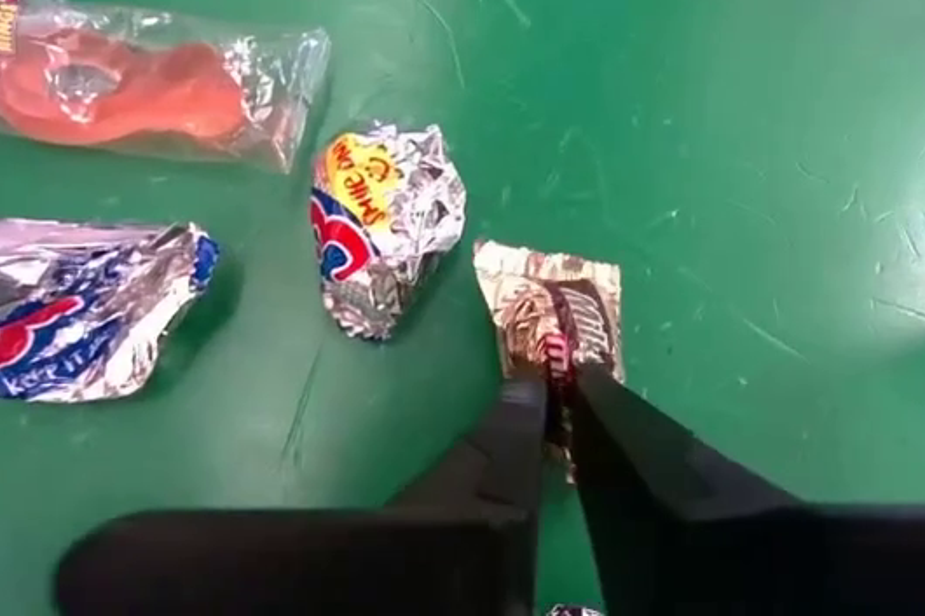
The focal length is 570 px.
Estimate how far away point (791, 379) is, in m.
0.131
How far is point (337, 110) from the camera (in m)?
0.123
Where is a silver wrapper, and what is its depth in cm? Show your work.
Location: (65, 328)
Endpoints: (83, 401), (88, 223)
Size in the image = √((88 − 83)² + (401 − 223)²) = 178 px
True size ≈ 2.9 cm
Distance = focal length × true size ÷ size in the image = 570 × 2.9 ÷ 178 = 9.3 cm
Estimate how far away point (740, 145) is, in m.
0.147
